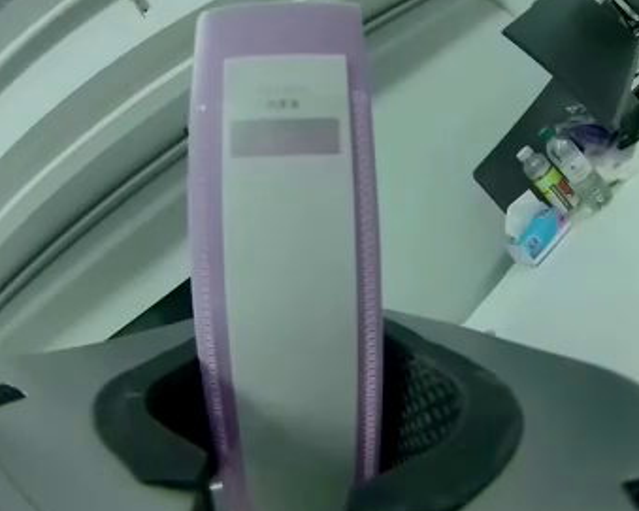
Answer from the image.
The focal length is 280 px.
Q1. Measure the point at x=400, y=214 to the point at x=421, y=306, straight line. Report lengths in cm.
A1. approx. 31 centimetres

Q2. Find how much deeper the point at x=400, y=214 is than the point at x=351, y=336 in this image. Report lengths in cm.
A2. approx. 85 centimetres

Q3. The point at x=421, y=306 and the point at x=534, y=234: which is further from the camera?
A3. the point at x=421, y=306

Q4. Which sits in front relative to the camera, the point at x=217, y=349 or the point at x=157, y=36?
A4. the point at x=217, y=349

Q5. Give an estimate of the distance between the point at x=155, y=259 and the point at x=351, y=336. Report lengths in cm.
A5. approx. 103 centimetres

Q6. How far does the point at x=155, y=259 lie from the point of view of this shot (cm)?
A6. approx. 94 centimetres

